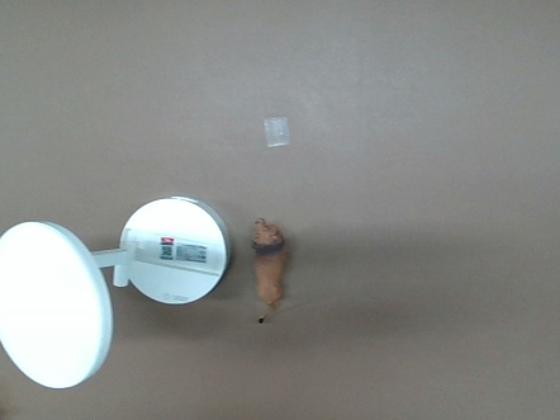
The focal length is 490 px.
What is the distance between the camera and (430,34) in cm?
52.7

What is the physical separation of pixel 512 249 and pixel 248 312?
1.000ft

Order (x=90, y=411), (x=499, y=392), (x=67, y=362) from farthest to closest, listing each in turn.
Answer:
(x=90, y=411) → (x=499, y=392) → (x=67, y=362)

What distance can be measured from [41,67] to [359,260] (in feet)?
1.370

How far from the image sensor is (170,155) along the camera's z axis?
557 millimetres

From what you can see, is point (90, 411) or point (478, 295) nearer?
point (478, 295)

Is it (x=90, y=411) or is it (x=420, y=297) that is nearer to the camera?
(x=420, y=297)

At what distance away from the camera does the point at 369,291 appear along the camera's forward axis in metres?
0.558

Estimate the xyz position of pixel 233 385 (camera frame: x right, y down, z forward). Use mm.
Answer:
(-56, 213, 580)

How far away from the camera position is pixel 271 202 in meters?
0.555

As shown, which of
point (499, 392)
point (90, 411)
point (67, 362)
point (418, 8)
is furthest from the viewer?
point (90, 411)

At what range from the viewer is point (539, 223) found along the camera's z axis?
539 millimetres

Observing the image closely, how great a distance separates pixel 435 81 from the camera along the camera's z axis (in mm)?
532

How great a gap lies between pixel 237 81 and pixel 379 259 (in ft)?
0.823

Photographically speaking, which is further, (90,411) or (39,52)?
(90,411)

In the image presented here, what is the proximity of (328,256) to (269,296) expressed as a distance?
8.6cm

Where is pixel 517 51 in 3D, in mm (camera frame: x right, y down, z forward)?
(245, -163, 523)

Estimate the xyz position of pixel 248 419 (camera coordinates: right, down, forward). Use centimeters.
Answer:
(-3.8, 25.7, 58.4)

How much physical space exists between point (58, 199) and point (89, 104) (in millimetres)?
116

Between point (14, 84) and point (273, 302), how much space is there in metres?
0.385

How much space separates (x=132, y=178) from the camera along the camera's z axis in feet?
1.845

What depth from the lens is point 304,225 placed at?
0.556 metres

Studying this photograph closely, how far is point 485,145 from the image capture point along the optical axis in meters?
0.535
